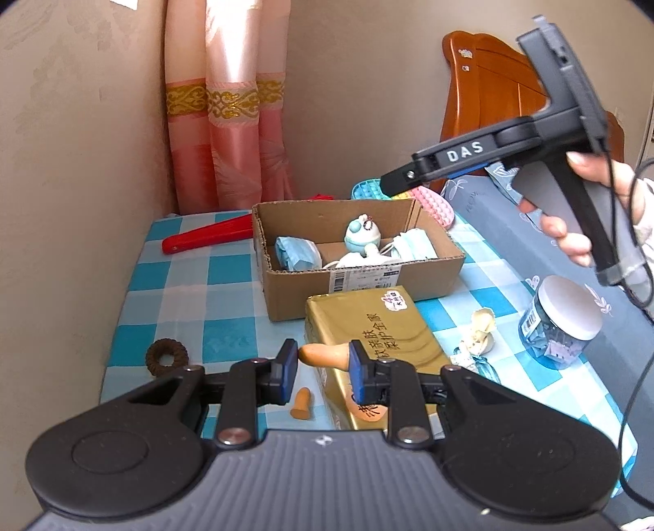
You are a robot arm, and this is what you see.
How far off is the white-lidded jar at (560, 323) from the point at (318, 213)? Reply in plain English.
I get 13 inches.
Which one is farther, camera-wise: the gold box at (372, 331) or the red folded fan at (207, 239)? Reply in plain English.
The more distant is the red folded fan.
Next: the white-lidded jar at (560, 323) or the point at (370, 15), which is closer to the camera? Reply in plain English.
That would be the white-lidded jar at (560, 323).
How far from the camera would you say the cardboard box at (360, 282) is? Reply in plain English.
Maybe 12 inches.
